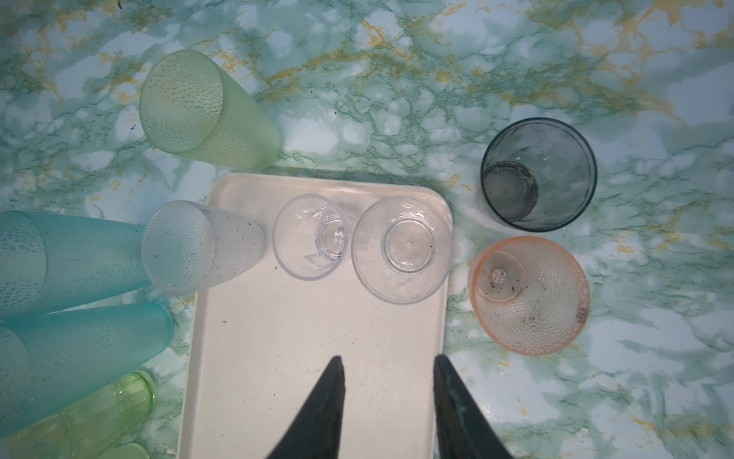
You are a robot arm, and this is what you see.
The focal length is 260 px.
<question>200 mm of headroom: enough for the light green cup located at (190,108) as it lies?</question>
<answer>yes</answer>
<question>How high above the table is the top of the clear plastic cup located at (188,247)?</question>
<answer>around 83 mm</answer>
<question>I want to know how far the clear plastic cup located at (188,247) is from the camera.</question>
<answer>around 212 mm</answer>
